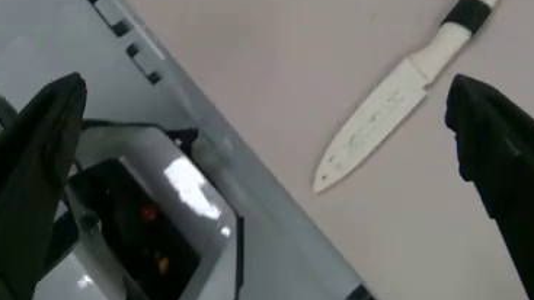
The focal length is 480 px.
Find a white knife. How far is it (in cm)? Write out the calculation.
Pixel: (399, 93)
Opposite edges: (394, 70), (423, 98)
Apparent span = √((423 − 394)² + (98 − 70)²) = 40 px
Actual span ≈ 2.7 cm
Distance from the camera = focal length × actual span / apparent span = 480 × 2.7 / 40 = 32.4 cm
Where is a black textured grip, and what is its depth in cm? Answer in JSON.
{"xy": [469, 13], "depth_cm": 32.3}
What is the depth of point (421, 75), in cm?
32.0
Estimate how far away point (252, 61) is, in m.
0.343
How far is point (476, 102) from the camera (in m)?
0.108
